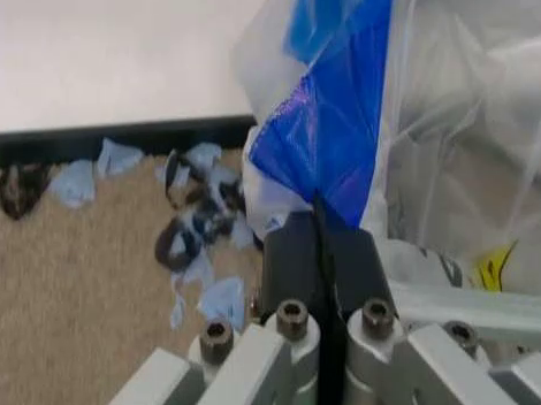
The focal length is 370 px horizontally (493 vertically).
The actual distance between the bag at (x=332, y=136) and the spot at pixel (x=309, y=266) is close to 40 millimetres.
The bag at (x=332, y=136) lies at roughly 128 millimetres from the camera.
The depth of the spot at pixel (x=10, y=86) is 436 millimetres.
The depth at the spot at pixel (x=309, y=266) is 104 millimetres.
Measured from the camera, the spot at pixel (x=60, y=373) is 426 millimetres away.
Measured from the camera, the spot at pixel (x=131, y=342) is 448 millimetres away.
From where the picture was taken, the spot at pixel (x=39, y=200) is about 503 millimetres away.
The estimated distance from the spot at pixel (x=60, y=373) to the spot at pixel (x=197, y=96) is 298 millimetres.
